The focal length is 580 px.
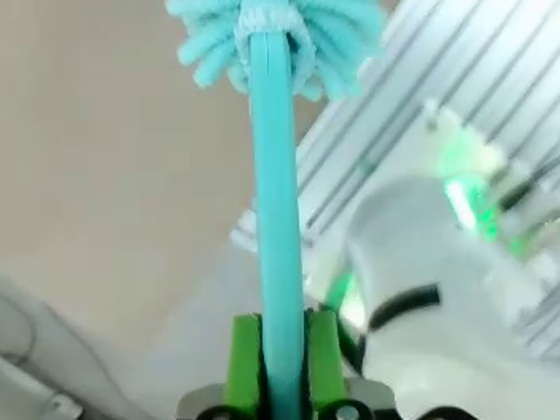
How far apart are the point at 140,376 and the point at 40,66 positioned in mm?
1475

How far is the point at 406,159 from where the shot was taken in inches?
21.18

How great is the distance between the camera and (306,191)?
57.8 centimetres

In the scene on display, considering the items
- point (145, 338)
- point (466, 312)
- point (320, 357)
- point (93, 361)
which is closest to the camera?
point (320, 357)

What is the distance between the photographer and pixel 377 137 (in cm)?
54.1

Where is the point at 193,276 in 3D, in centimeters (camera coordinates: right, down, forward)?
(-7.0, 5.4, 46.4)

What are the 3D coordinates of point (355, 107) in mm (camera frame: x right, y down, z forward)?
(71, -95, 531)

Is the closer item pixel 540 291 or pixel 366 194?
pixel 540 291

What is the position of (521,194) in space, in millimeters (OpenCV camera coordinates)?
(222, -12, 502)

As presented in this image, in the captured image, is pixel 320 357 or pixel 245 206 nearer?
pixel 320 357

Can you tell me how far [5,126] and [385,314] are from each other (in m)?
0.33

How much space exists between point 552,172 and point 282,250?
484 mm

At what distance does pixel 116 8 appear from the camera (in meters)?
0.37

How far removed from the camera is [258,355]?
0.13 m

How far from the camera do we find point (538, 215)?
0.51m

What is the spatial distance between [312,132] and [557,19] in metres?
0.26

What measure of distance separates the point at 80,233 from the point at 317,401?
15.28 inches

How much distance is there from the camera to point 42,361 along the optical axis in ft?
5.74

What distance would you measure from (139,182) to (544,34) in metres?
0.38

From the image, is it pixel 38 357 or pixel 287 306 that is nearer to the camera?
pixel 287 306

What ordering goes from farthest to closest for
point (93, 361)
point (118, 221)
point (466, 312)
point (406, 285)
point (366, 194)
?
1. point (93, 361)
2. point (366, 194)
3. point (118, 221)
4. point (406, 285)
5. point (466, 312)

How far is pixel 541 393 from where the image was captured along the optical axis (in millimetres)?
285

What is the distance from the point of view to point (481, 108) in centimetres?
51.4
